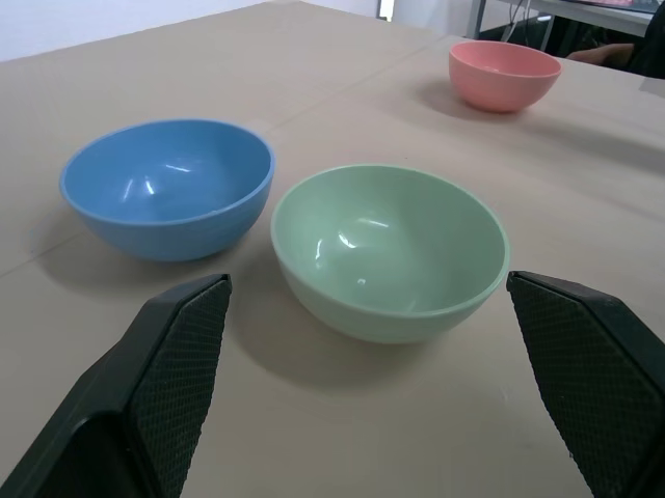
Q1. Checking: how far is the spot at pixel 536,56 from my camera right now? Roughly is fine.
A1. 51 cm

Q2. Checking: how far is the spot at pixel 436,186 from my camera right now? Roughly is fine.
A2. 27 cm

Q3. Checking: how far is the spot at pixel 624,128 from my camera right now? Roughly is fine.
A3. 47 cm

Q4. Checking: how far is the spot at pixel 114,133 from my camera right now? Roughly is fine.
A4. 29 cm

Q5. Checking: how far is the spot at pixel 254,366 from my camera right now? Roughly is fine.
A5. 22 cm

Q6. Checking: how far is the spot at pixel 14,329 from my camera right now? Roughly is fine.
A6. 23 cm

